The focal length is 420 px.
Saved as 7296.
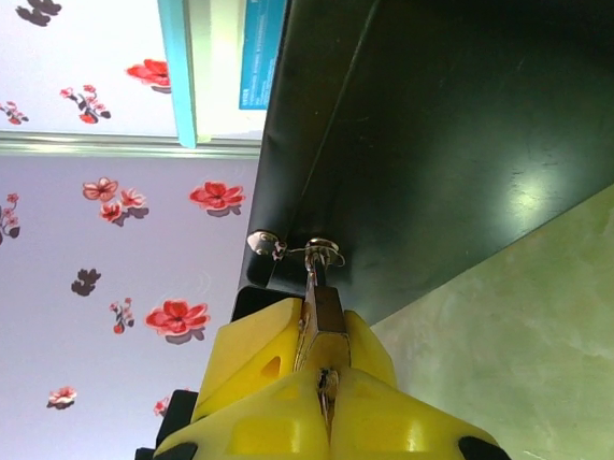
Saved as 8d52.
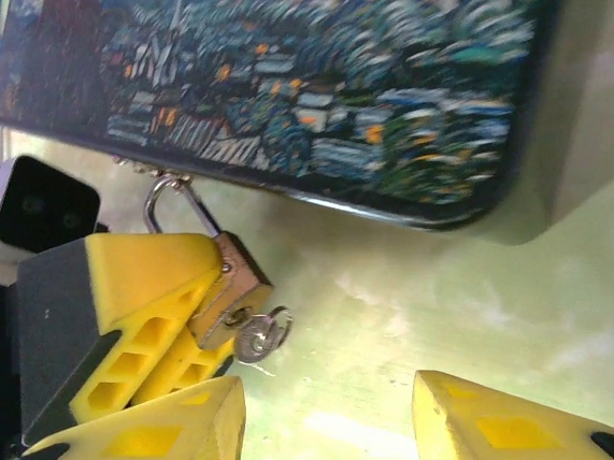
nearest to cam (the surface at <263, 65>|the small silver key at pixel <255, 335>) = the surface at <263, 65>
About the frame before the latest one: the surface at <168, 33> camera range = 33cm
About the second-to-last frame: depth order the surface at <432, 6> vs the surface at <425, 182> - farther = the surface at <425, 182>
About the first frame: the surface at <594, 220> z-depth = 16cm
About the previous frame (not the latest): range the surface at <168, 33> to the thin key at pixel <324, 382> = 33cm
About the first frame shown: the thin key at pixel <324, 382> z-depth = 9cm
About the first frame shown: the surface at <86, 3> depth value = 62cm
